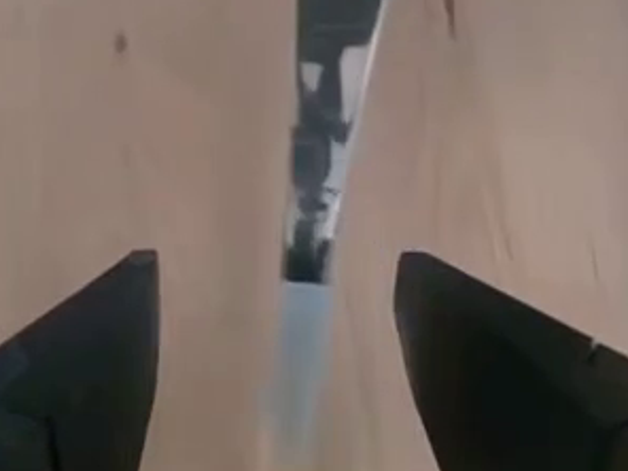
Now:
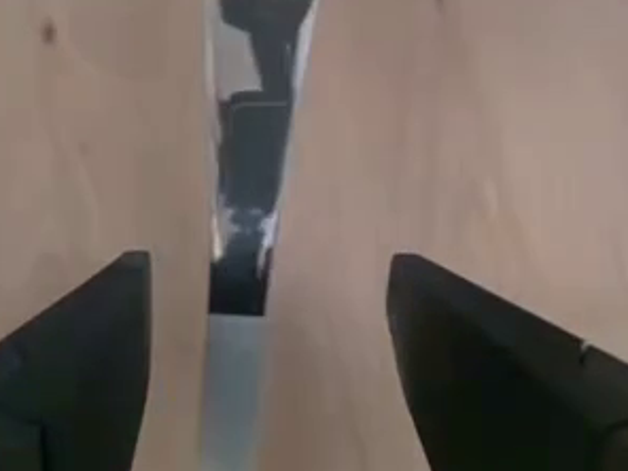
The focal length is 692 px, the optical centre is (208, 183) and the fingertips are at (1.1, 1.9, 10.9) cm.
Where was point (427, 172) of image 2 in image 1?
[436, 180]
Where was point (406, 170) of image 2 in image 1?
[418, 178]
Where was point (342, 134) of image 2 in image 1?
[366, 145]
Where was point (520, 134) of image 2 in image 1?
[516, 151]
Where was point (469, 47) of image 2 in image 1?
[477, 76]
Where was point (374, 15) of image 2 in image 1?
[399, 45]
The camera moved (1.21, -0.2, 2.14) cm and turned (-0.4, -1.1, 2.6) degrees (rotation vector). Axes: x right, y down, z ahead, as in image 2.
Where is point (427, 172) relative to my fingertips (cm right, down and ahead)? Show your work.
Same point in image 1: (436, 180)
Lens distortion: small
With the camera's turn undone = (436, 180) rotated by (0.4, 1.1, -2.6) degrees = (450, 164)
Shift in x = 450 − 427 = 23 px
Pixels from centre = 450 − 208 = 242 px
Depth = (focal length × move right − pixels from centre × move ahead) ÷ shift = (692 × 1.21 − 242 × 2.14) ÷ 23 = (837.32 − 517.88) ÷ 23 = 319.44 ÷ 23 = 13.9 cm
Right of the camera = (x − centre x) × depth ÷ focal length = (427 − 208) × 13.9 ÷ 692 = 4.4 cm
Down from the camera = (y − centre y) × depth ÷ focal length = (172 − 183) × 13.9 ÷ 692 = -0.2 cm
From the fingertips = (right, down, depth) − fingertips = (4.4, -0.2, 13.9) − (1.1, 1.9, 10.9) = (3.3, -2.1, 3.0) cm
If I closed now, would that point be between the fingertips? no
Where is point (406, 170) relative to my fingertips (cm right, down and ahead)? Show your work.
Same point in image 1: (418, 178)
Lens distortion: small
With the camera's turn undone = (418, 178) rotated by (0.4, 1.1, -2.6) degrees = (432, 163)
Shift in x = 432 − 406 = 26 px
Pixels from centre = 432 − 208 = 224 px
Depth = (focal length × move right − pixels from centre × move ahead) ÷ shift = (692 × 1.21 − 224 × 2.14) ÷ 26 = (837.32 − 479.36) ÷ 26 = 357.96 ÷ 26 = 13.8 cm
Right of the camera = (x − centre x) × depth ÷ focal length = (406 − 208) × 13.8 ÷ 692 = 3.9 cm
Down from the camera = (y − centre y) × depth ÷ focal length = (170 − 183) × 13.8 ÷ 692 = -0.3 cm
From the fingertips = (right, down, depth) − fingertips = (3.9, -0.3, 13.8) − (1.1, 1.9, 10.9) = (2.8, -2.2, 2.9) cm
If I closed now, would that point be between the fingertips? no
